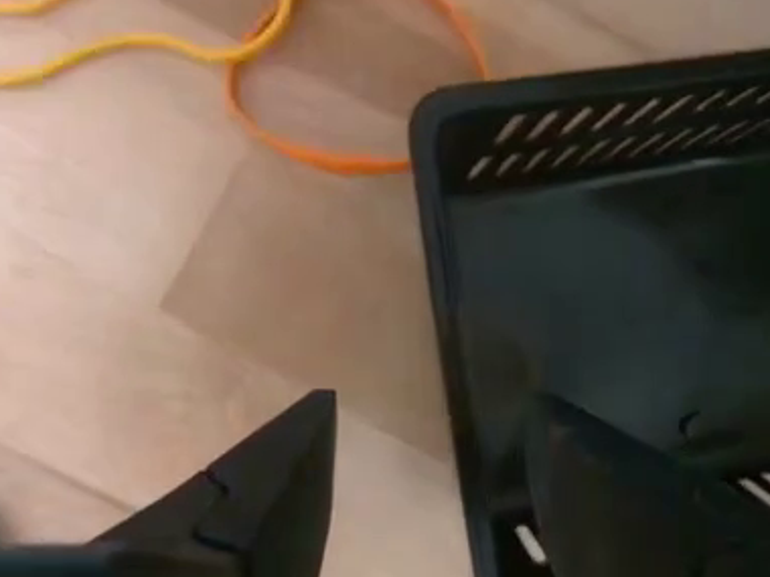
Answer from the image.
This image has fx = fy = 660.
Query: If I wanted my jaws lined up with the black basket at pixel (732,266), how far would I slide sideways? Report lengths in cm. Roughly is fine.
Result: right: 8
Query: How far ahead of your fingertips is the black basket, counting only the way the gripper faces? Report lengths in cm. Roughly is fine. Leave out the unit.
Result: 7
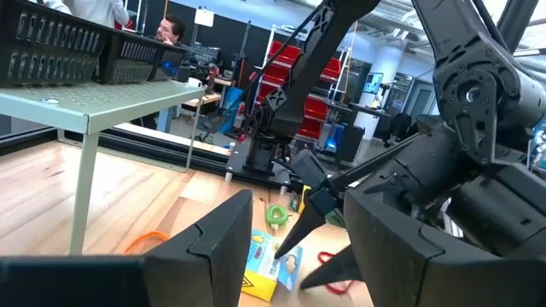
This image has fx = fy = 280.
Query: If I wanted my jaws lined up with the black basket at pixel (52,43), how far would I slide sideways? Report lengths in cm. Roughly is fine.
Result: left: 16
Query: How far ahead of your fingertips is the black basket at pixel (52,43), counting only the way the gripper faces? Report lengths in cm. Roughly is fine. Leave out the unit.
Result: 11
